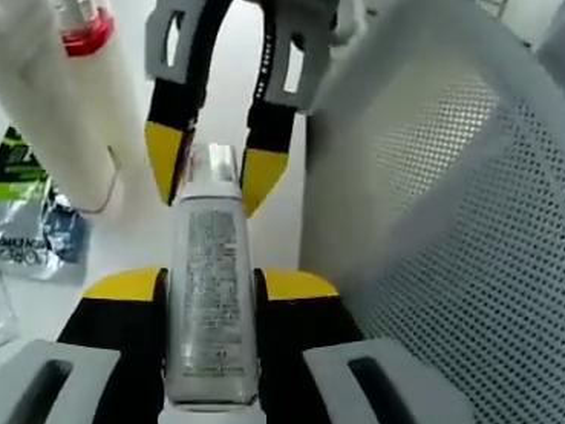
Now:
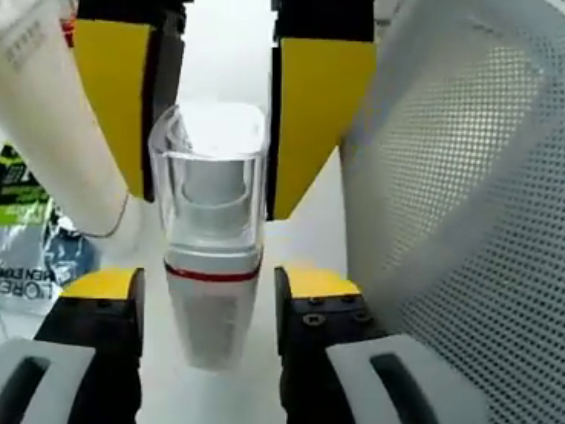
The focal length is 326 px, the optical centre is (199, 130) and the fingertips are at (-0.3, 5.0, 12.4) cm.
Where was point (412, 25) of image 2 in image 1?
[389, 32]
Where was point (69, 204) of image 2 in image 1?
[67, 185]
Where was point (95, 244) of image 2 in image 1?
[86, 218]
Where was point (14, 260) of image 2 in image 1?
[16, 231]
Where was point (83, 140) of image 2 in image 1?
[79, 134]
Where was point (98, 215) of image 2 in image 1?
[91, 195]
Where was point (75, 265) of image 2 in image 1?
[69, 236]
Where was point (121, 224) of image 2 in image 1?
[109, 202]
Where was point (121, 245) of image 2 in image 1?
[108, 220]
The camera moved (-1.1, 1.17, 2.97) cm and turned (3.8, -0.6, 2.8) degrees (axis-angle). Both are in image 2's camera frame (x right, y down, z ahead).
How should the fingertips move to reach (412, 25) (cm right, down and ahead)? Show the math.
Match in image 1: (389, 32)
Lens distortion: too large to triangulate
Depth ≈ 18.4 cm
Right of the camera ≈ 15.0 cm
Down from the camera ≈ -7.4 cm
From the fingertips = (right, down, depth) - fingertips = (15.0, -7.4, 18.4) - (-0.3, 5.0, 12.4) = (15.3, -12.4, 6.0) cm
Between the fingers? no
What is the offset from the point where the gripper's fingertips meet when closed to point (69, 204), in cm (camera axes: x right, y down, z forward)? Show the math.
Match in image 1: (67, 185)
Lens distortion: significant, but it mostly cancels in the depth
With the camera's turn undone = (67, 185) rotated by (-3.8, 0.6, -2.8) degrees = (73, 214)
Disparity in y = 214 - 204 = 10 px
Pixels from centre = 214 - 130 = 84 px
Depth = (focal length * move down - pixels from centre * move ahead) / disparity = (326 * 1.17 - 84 * 2.97) / 10 = (381.42 - 249.48) / 10 = 131.94 / 10 = 13.2 cm
Right of the camera ≈ -5.7 cm
Down from the camera ≈ 3.2 cm
From the fingertips = (right, down, depth) - fingertips = (-5.7, 3.2, 13.2) - (-0.3, 5.0, 12.4) = (-5.4, -1.8, 0.8) cm
Between the fingers? no
